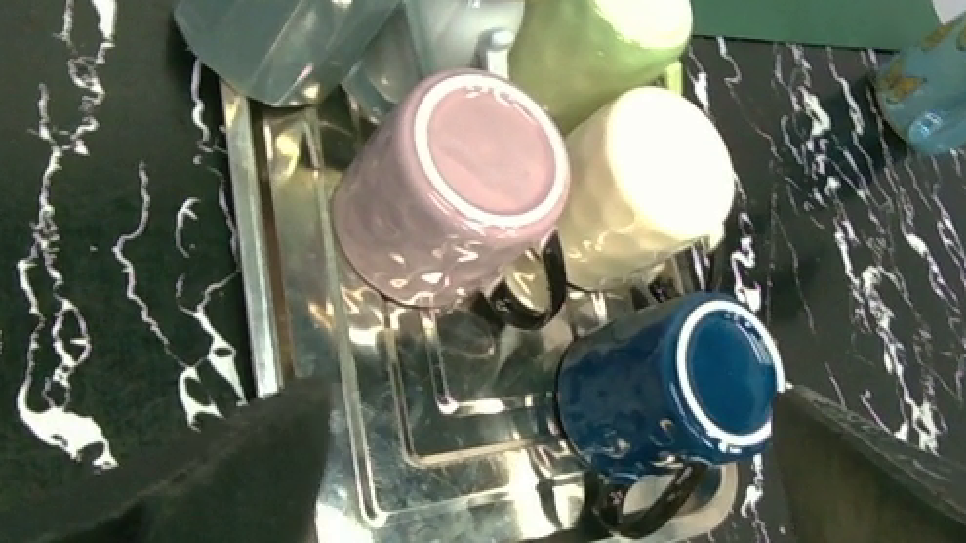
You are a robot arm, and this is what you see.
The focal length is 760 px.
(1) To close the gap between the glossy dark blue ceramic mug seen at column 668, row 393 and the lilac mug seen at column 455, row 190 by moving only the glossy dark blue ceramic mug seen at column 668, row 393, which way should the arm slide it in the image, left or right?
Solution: left
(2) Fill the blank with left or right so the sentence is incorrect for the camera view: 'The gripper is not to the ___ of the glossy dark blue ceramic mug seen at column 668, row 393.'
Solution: left
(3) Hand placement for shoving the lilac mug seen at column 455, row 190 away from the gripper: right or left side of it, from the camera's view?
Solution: right
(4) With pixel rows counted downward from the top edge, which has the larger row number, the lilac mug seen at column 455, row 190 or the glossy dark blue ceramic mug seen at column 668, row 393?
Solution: the glossy dark blue ceramic mug
